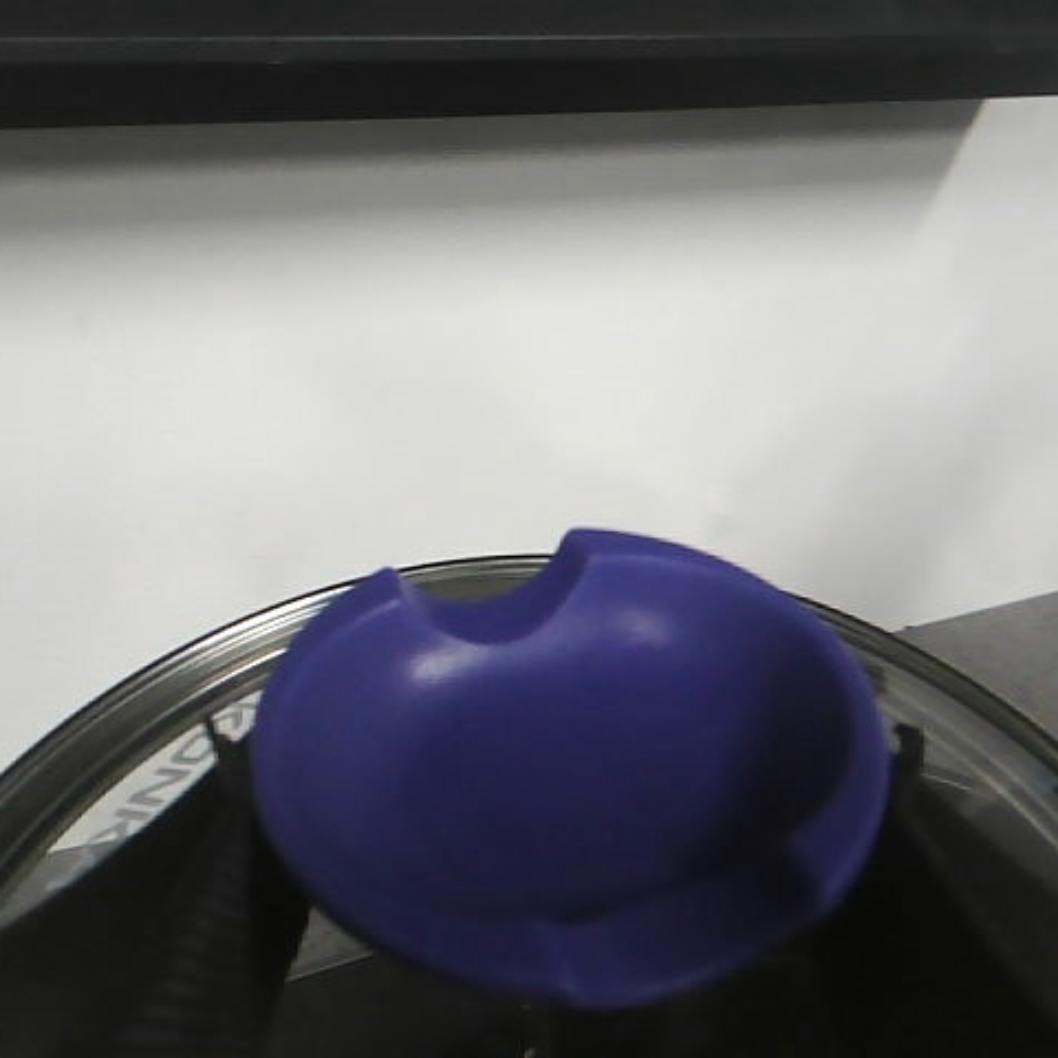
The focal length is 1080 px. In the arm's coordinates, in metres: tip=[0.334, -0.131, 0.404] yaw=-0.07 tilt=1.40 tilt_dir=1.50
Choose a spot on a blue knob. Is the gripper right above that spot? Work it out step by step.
Blue knob: at (567, 761)
Going straight down, the gripper lands at: (564, 794)
Offset right in the picture ≈ -0.001 m
Offset up in the picture ≈ -0.005 m, after correcting for the viewing angle (in raw pixels, the point is above the landing spot)
Picture right, in the arm's axes = (cos(yaw), sin(yaw)) = (cos(-0.07), sin(-0.07)) = (0.998, -0.070)
Picture up, in the arm's axes = (-sin(yaw), cos(yaw)) = (0.070, 0.998)
Move = offset right · picture right + offset up · picture up = -0.001 · (0.998, -0.070) + (-0.005) · (0.070, 0.998) = (-0.001, -0.005) m
Goal = tip + move = (0.334, -0.131) + (-0.001, -0.005) = (0.333, -0.136) m
Length of the move = √((-0.001)² + (-0.005)²) = 0.005 m
Lined up (within 0.02 m)? 0.005 < 0.02, so yes
